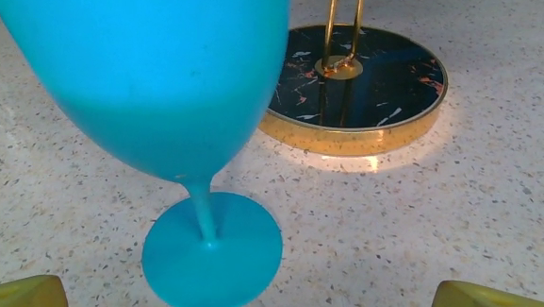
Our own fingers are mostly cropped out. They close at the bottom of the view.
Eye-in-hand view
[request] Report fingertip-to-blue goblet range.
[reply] 6.6 cm
